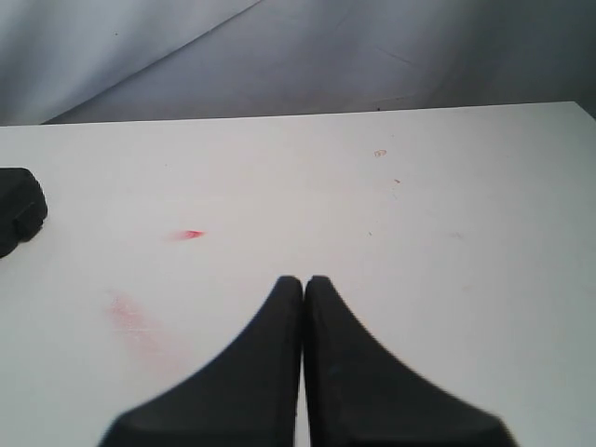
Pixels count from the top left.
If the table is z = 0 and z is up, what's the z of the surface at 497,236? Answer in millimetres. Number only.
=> 0
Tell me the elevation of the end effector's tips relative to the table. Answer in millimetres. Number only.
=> 181
